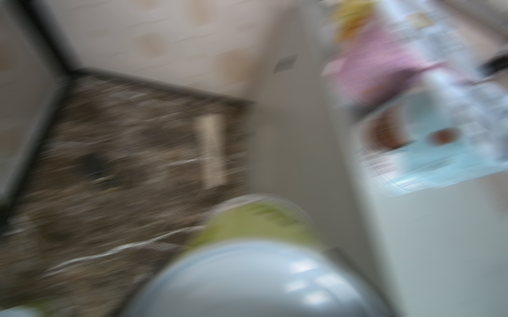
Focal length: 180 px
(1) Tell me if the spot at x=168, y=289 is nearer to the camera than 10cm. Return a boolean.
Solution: true
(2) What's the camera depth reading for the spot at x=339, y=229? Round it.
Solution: 16cm
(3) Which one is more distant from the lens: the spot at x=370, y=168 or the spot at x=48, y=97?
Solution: the spot at x=48, y=97
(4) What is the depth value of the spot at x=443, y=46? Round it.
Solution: 18cm
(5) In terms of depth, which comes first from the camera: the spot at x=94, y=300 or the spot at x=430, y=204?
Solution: the spot at x=430, y=204
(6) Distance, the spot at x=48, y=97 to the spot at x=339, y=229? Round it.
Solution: 69cm
